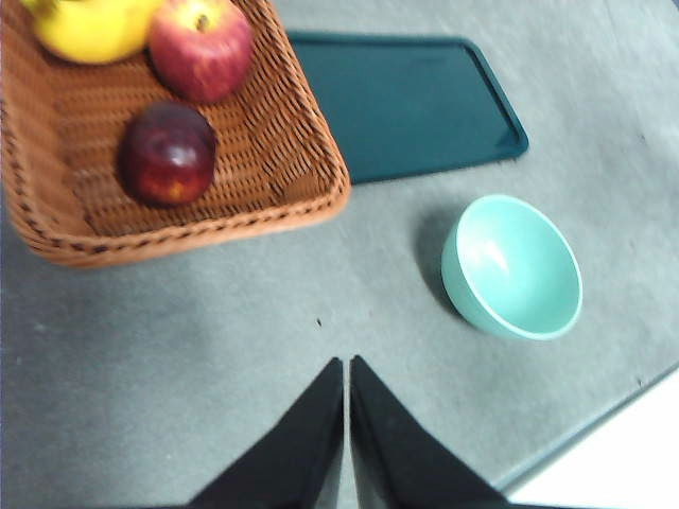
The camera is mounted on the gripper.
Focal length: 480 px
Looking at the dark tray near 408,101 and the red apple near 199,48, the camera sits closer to the red apple.
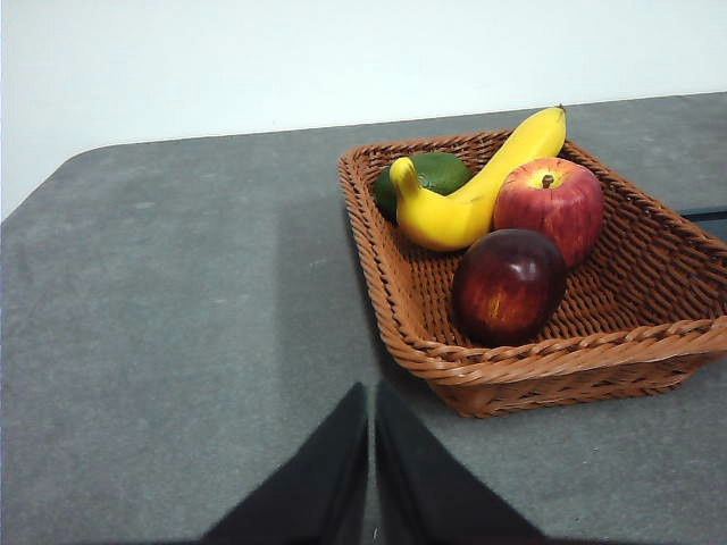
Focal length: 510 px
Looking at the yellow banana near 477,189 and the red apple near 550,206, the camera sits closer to the red apple.
